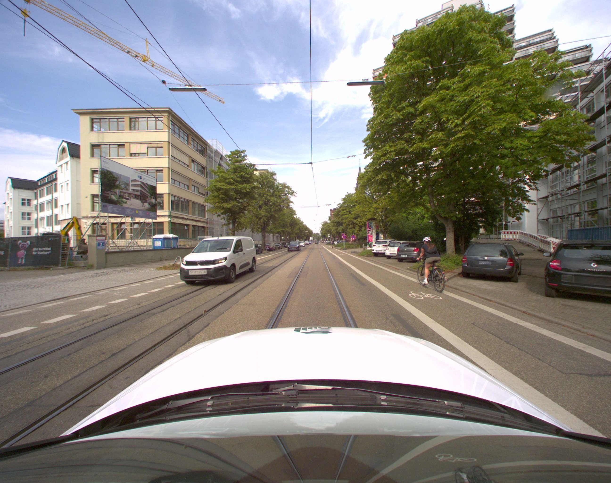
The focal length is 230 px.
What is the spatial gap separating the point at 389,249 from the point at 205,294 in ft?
50.2

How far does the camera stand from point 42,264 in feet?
44.4

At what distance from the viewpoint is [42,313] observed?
17.4ft

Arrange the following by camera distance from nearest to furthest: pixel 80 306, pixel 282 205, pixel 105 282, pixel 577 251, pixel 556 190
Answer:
pixel 80 306 < pixel 577 251 < pixel 105 282 < pixel 556 190 < pixel 282 205

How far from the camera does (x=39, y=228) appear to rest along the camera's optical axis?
64206mm

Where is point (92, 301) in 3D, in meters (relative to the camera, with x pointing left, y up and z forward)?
(5.90, -1.65, 6.21)

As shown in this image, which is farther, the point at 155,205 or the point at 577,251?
the point at 155,205

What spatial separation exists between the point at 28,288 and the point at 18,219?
90.7 m

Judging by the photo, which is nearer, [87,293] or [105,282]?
[87,293]

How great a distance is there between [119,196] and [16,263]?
21.7 feet

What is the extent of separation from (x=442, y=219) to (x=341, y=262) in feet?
22.9

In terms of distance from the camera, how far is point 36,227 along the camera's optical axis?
6667 centimetres

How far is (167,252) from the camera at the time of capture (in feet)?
64.5

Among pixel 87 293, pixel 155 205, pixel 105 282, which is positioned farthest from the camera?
pixel 155 205

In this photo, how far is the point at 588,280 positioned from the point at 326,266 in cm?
1035

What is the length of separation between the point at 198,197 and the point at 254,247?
3633cm

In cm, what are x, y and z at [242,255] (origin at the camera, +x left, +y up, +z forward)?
(293, -66, 998)

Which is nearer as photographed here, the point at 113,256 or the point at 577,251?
the point at 577,251

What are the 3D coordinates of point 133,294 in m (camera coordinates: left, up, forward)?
(5.46, -1.66, 7.07)

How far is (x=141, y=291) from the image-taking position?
300 inches

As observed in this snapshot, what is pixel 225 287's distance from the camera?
25.6 feet

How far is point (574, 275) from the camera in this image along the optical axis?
223 inches

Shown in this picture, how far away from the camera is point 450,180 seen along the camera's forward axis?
41.5 feet
